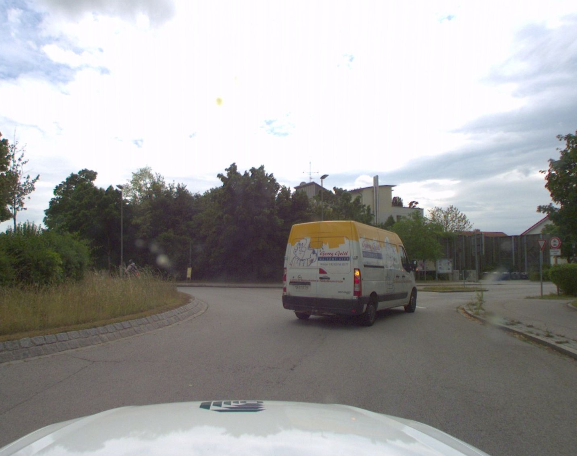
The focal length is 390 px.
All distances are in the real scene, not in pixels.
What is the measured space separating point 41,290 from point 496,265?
53.5m

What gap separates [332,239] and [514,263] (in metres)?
50.3

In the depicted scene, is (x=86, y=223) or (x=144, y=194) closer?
(x=86, y=223)

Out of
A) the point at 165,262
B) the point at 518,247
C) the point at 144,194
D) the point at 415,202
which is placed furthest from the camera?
the point at 415,202

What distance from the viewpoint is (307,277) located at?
9221 mm

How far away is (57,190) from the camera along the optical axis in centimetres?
4520

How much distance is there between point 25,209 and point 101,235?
23241mm

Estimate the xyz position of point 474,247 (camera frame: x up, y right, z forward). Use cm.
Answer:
(-193, 1742, 4110)

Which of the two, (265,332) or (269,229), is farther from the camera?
(269,229)

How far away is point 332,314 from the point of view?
9786 mm

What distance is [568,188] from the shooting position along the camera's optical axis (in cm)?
1340

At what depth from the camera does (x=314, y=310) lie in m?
8.97

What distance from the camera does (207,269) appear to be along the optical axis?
104 feet

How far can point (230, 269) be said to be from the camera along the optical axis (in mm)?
31684

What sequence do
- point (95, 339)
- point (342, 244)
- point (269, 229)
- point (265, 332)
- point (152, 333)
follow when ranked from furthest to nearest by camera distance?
point (269, 229), point (342, 244), point (265, 332), point (152, 333), point (95, 339)

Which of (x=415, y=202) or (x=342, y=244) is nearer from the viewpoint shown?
(x=342, y=244)

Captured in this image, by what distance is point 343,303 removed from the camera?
8774 millimetres

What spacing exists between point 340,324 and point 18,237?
9268 mm

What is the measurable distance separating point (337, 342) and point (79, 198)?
116 ft

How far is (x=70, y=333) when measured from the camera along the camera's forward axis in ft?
20.0

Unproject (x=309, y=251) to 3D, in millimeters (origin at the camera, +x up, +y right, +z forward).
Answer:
(-540, 421, 9294)

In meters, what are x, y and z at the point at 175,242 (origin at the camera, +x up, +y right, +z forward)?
(-1.24, -10.05, 32.95)

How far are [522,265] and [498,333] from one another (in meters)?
48.2
